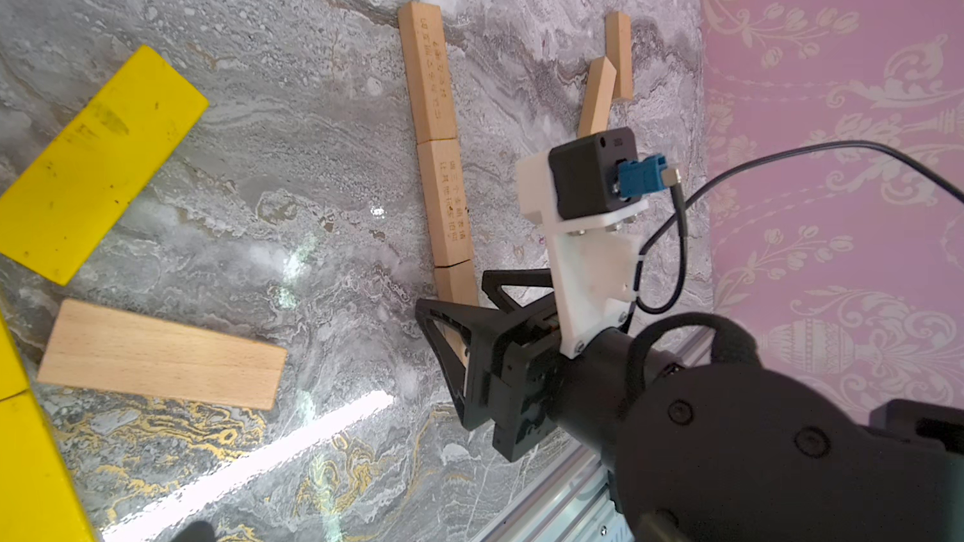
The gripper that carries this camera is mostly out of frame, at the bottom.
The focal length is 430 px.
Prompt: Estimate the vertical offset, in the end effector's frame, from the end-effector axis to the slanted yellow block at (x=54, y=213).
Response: up: 0.042 m

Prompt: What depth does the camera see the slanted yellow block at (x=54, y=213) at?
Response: roughly 0.154 m

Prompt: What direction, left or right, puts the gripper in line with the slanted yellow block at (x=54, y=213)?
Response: left

